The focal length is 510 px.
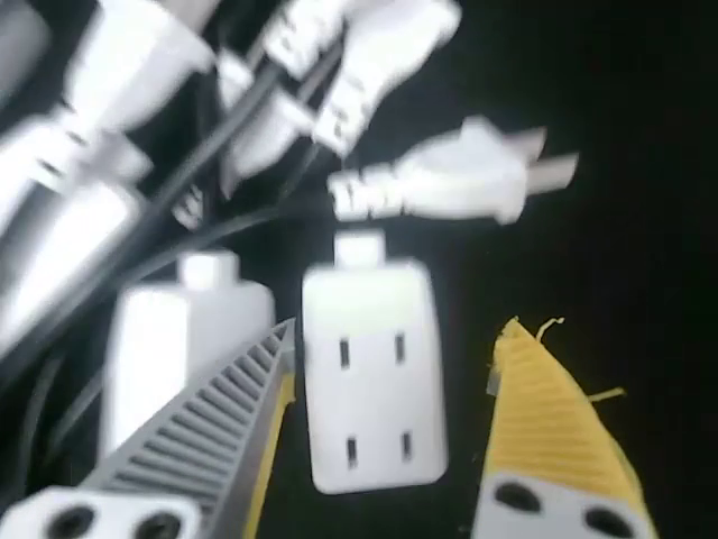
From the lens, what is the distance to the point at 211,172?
0.355ft

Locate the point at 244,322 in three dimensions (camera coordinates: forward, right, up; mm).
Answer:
(115, -23, -14)

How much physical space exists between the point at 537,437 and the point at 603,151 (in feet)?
0.26

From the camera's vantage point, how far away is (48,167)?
94 mm

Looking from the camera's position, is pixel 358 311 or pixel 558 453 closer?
pixel 558 453

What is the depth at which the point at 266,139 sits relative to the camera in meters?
0.11

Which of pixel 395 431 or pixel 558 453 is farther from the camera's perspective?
pixel 395 431

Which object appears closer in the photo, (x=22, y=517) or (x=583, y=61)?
(x=22, y=517)

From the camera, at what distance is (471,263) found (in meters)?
0.13

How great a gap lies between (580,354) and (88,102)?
130mm

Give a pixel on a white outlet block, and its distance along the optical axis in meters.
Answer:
(370, 382), 0.114 meters

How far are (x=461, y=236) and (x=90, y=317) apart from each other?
93 mm

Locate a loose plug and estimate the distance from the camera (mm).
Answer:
[448,180], 116 mm

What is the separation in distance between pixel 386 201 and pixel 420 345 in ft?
0.11

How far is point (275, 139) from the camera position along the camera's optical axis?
110 millimetres

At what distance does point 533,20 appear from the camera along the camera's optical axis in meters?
0.12

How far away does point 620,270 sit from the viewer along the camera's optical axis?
0.13 meters

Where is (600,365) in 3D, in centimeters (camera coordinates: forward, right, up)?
(13.8, 6.9, -2.8)

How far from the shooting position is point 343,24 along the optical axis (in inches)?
3.98
